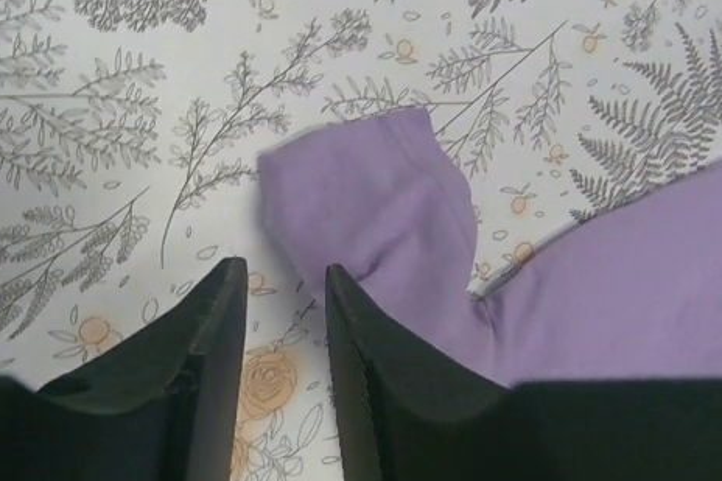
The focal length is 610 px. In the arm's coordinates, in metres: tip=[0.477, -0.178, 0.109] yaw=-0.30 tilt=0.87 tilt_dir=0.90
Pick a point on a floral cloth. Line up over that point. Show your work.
Floral cloth: at (69, 19)
Spot straight below the gripper: (188, 228)
Gap right in the image ≈ -0.041 m
Gap up in the image ≈ 0.075 m
Image right, in the arm's axes = (cos(yaw), sin(yaw)) = (cos(-0.30), sin(-0.30)) = (0.955, -0.296)
Image up, in the arm's axes = (-sin(yaw), cos(yaw)) = (0.296, 0.955)
Move = gap right × image right + gap up × image up = -0.041 × (0.955, -0.296) + 0.075 × (0.296, 0.955) = (-0.017, 0.084) m
New position = tip + move = (0.477, -0.178) + (-0.017, 0.084) = (0.460, -0.094) m
Length of the move = √((-0.017)² + 0.084²) = 0.086 m
Lined up already (within 0.02 m)? 0.086 ≥ 0.02, so no
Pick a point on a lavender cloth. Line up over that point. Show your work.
Lavender cloth: at (674, 284)
Spot straight below the gripper: (188, 228)
Gap right in the image ≈ 0.278 m
Gap up in the image ≈ -0.045 m
Image right, in the arm's axes = (cos(yaw), sin(yaw)) = (cos(-0.30), sin(-0.30)) = (0.955, -0.296)
Image up, in the arm's axes = (-sin(yaw), cos(yaw)) = (0.296, 0.955)
Move = gap right × image right + gap up × image up = 0.278 × (0.955, -0.296) + (-0.045) × (0.296, 0.955) = (0.252, -0.125) m
New position = tip + move = (0.477, -0.178) + (0.252, -0.125) = (0.729, -0.303) m
Length of the move = √(0.252² + (-0.125)²) = 0.281 m
Lined up already (within 0.02 m)? 0.281 ≥ 0.02, so no
